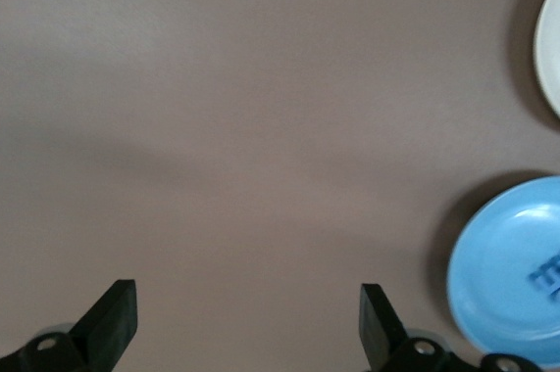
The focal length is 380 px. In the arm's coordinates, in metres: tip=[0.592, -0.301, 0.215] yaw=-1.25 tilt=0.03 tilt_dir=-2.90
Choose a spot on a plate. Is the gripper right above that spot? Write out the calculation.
Plate: pixel (515, 285)
Going straight down, the gripper lands at: (263, 194)
Offset right in the picture ≈ 0.257 m
Offset up in the picture ≈ -0.099 m
Picture right, in the arm's axes = (cos(yaw), sin(yaw)) = (cos(-1.25), sin(-1.25)) = (0.315, -0.949)
Picture up, in the arm's axes = (-sin(yaw), cos(yaw)) = (0.949, 0.315)
Move = offset right * picture right + offset up * picture up = 0.257 * (0.315, -0.949) + (-0.099) * (0.949, 0.315) = (-0.013, -0.275) m
Target = tip + move = (0.592, -0.301) + (-0.013, -0.275) = (0.579, -0.576) m
Length of the move = sqrt((-0.013)^2 + (-0.275)^2) = 0.275 m
Lined up (within 0.02 m)? 0.275 >= 0.02, so no
